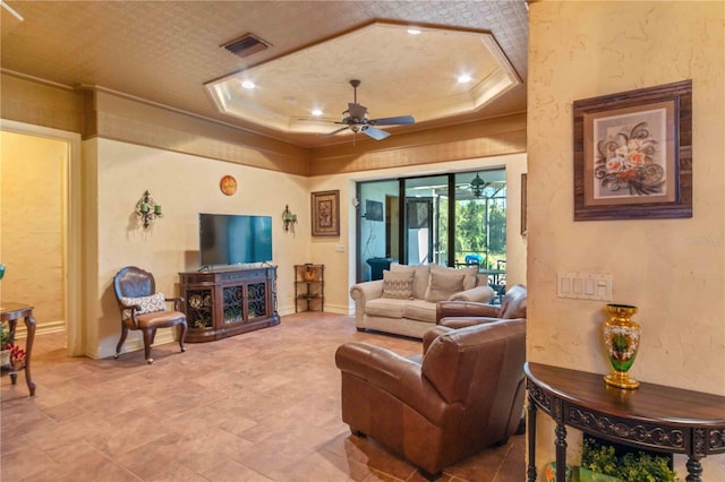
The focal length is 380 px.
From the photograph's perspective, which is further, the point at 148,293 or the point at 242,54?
the point at 148,293

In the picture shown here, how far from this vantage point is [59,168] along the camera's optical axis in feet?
18.0

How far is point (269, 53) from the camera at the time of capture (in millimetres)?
3502

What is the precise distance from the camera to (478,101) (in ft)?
16.3

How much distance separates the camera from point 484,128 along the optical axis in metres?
5.44

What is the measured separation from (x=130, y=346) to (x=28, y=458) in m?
2.36

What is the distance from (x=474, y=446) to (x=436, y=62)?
363 cm

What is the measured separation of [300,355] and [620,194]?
3.63 meters

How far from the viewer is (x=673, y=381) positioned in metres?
1.47

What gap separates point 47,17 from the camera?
115 inches

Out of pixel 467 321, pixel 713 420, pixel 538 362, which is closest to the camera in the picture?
pixel 713 420

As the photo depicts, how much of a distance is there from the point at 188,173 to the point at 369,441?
4303 mm

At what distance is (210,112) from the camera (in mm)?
5180

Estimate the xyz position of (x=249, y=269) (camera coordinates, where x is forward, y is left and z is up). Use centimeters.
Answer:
(553, 165, -42)

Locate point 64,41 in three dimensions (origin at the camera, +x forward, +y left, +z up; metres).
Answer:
(3.27, 2.59, 1.73)

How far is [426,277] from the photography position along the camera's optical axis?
5.46 m

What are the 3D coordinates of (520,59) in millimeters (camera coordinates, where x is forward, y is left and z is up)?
(3562, -1490, 1714)

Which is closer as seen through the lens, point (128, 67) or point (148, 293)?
point (128, 67)

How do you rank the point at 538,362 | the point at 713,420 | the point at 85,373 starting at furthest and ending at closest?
the point at 85,373, the point at 538,362, the point at 713,420

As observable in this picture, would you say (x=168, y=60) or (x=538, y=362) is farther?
(x=168, y=60)

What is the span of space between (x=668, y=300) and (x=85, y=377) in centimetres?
467

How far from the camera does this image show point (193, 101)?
15.6ft

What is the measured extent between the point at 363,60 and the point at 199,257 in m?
3.29
